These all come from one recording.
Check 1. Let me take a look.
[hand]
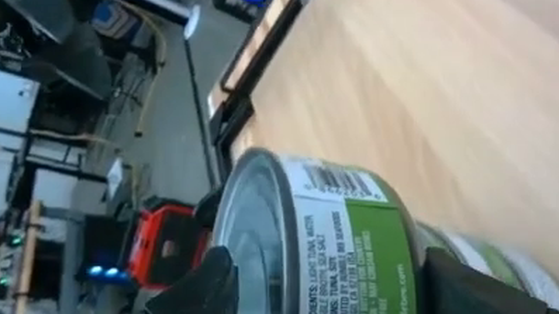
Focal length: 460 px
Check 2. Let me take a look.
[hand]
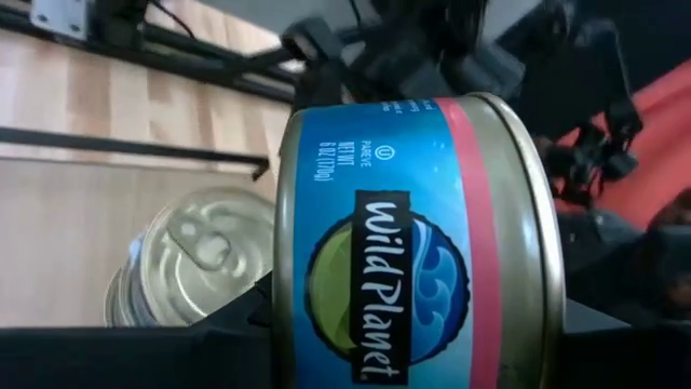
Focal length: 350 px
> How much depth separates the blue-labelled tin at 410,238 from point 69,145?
0.18 m
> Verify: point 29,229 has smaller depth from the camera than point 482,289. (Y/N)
N
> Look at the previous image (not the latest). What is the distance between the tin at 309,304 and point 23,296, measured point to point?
3.56 m
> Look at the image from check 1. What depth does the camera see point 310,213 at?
0.10 m
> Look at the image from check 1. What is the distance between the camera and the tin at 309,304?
0.09 m
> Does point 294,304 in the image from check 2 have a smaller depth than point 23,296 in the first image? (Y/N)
Y
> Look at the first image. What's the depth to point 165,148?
3.86 m
